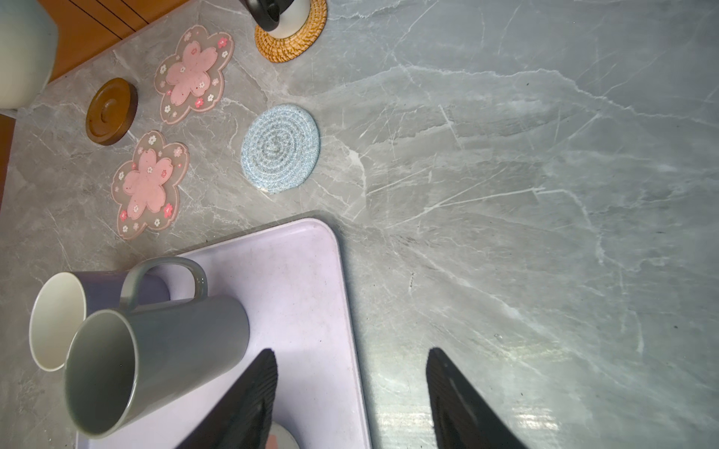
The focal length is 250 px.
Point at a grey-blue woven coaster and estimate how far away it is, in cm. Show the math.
Pixel: (281, 144)
Edges: (260, 189), (301, 108)
Size in pixels = √((301 − 260)² + (189 − 108)²) = 91 px
True size ≈ 10.3 cm
Distance from the camera = focal length × true size / size in pixels = 250 × 10.3 / 91 = 28.3 cm
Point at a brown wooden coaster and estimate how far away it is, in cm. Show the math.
Pixel: (113, 105)
Edges: (96, 142), (126, 81)
Size in pixels = √((126 − 96)² + (142 − 81)²) = 68 px
True size ≈ 10.7 cm
Distance from the camera = focal length × true size / size in pixels = 250 × 10.7 / 68 = 39.3 cm
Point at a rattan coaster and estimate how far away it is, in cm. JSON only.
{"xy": [281, 50], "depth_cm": 32.9}
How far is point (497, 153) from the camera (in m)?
0.231
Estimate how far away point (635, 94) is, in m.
0.206
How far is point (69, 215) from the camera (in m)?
0.422
